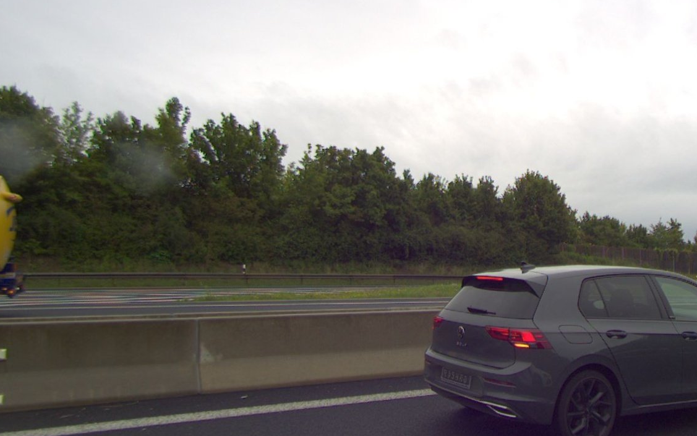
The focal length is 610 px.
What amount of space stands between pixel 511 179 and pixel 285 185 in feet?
90.5

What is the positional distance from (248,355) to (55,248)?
1054 centimetres

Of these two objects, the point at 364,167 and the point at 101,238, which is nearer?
the point at 101,238

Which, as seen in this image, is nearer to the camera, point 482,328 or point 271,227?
point 482,328

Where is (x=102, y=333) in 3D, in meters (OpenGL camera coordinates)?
(-2.50, -1.16, -6.71)

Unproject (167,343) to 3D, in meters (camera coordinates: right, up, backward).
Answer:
(-1.93, -1.31, -6.90)

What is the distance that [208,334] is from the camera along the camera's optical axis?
7.06 metres

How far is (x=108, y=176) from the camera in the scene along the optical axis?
42.9m

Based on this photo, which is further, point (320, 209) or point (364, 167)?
point (364, 167)

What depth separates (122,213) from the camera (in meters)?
42.8

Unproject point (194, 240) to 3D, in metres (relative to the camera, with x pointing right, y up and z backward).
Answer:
(-10.56, -1.57, -44.86)

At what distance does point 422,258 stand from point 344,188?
1039cm

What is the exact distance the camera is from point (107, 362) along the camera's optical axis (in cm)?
665

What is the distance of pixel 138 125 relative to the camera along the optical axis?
46.4 meters

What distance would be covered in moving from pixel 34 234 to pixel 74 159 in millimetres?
29668

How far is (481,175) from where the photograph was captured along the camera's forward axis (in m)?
64.6

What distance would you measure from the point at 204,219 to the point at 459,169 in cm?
2869

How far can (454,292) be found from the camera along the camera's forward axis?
14.7 feet

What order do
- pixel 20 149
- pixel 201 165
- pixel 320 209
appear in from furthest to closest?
pixel 320 209 → pixel 201 165 → pixel 20 149

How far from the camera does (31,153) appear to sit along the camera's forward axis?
40.3 meters

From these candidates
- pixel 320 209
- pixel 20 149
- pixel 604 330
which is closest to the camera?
pixel 604 330

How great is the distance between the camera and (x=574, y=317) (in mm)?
4657

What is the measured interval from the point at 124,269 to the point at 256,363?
3286 cm
